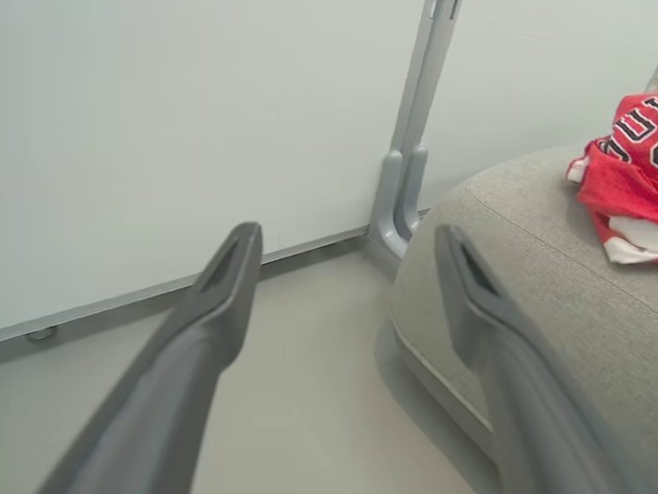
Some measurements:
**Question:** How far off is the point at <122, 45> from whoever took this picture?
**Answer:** 42.2 centimeters

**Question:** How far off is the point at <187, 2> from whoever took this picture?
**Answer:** 43.3 centimeters

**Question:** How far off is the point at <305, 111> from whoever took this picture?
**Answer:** 60.2 centimeters

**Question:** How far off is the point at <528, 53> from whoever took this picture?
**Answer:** 81.0 centimeters

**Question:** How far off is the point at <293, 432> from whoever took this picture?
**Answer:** 56.9 centimeters

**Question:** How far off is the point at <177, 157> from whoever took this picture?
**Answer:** 53.0 centimeters

